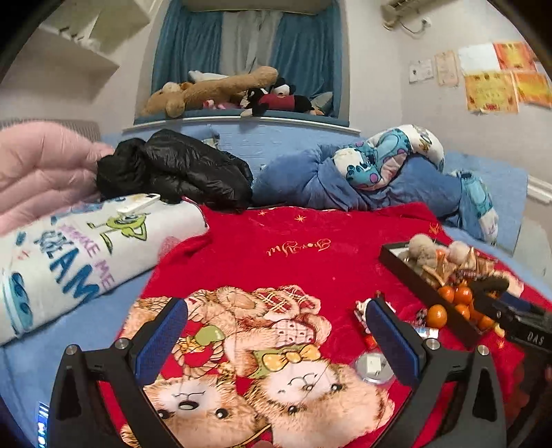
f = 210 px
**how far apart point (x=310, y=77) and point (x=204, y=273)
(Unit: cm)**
203.5 centimetres

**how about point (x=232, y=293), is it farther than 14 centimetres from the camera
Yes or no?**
yes

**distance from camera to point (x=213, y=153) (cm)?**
79.9 centimetres

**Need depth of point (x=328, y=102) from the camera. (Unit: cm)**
136.9 centimetres

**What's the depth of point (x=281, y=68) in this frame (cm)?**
150.7 centimetres

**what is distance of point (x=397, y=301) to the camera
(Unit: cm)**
32.4 centimetres

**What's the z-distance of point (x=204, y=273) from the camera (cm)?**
37.1 centimetres

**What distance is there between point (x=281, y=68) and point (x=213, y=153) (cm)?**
145.3 centimetres

